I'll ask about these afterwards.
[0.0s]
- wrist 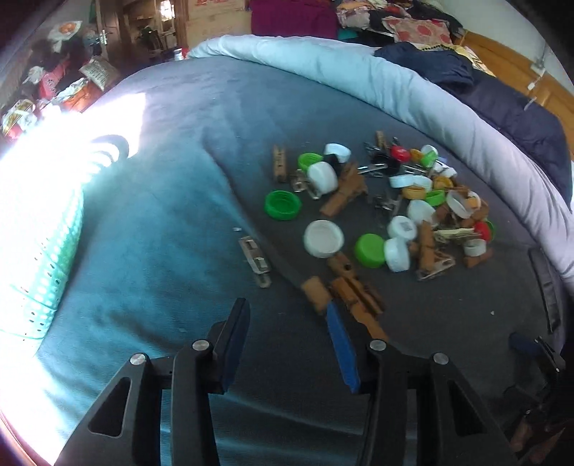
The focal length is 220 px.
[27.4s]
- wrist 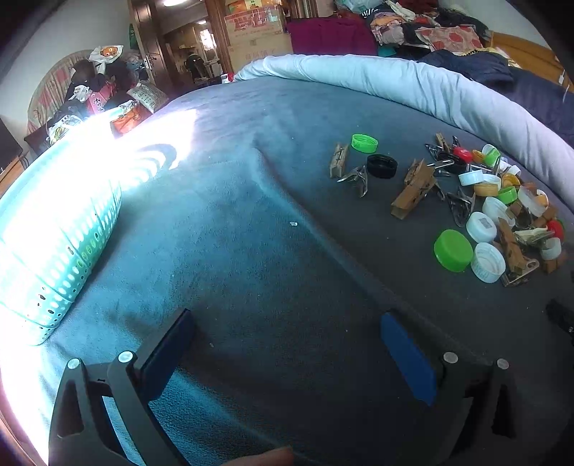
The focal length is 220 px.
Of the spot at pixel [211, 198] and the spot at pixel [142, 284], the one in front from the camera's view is the spot at pixel [142, 284].
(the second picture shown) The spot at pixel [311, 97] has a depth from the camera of 44.2 cm.
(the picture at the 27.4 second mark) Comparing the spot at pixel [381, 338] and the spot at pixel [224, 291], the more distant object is the spot at pixel [224, 291].
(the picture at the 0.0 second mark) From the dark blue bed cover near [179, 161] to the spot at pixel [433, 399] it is 30.1 cm.
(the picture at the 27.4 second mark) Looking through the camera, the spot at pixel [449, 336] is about 9.7 cm away.
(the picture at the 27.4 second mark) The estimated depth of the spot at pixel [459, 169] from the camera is 20.4 cm.
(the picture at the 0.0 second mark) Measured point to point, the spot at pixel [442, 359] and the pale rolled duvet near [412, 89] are 46.4 cm apart.
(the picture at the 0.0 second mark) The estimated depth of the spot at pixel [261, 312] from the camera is 14.7 cm.
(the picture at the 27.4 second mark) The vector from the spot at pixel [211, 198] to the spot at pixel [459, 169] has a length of 30.0 cm.
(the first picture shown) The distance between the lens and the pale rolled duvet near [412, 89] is 29.8 cm.
